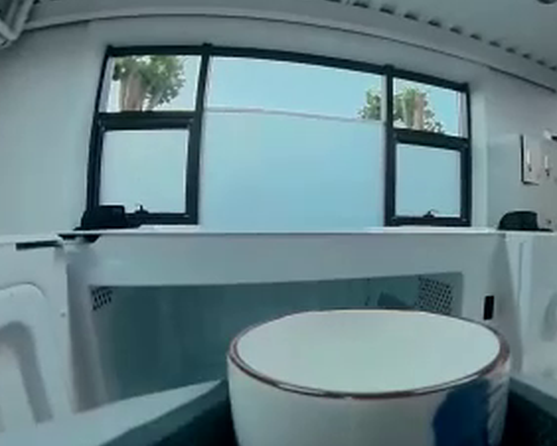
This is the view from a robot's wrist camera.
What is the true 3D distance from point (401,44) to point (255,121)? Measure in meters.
1.48
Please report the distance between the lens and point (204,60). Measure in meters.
2.62
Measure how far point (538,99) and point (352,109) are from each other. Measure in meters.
2.01
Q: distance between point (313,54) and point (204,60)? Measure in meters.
0.99
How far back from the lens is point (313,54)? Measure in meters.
2.59
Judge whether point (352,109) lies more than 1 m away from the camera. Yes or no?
yes
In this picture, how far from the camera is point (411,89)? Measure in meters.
2.57
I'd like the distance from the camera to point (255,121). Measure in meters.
2.61
